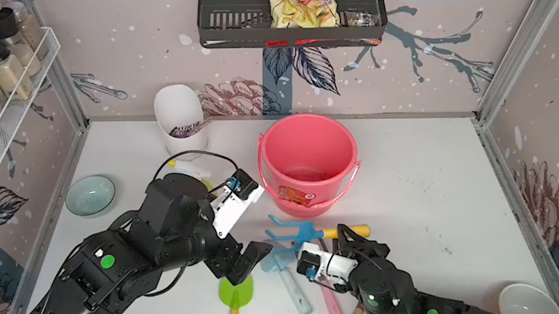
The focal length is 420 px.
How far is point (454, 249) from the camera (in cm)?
96.6
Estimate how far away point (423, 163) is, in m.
1.143
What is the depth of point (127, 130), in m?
1.220
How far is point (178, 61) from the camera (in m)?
1.155
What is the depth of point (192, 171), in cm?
90.0
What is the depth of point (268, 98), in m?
1.245
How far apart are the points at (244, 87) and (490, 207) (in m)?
0.717
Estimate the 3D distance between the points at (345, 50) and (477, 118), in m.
0.470
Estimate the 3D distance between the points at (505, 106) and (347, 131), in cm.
55.1
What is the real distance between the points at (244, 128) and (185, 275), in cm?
69.6
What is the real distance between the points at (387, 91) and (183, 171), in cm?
67.3
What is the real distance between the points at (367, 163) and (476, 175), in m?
0.276
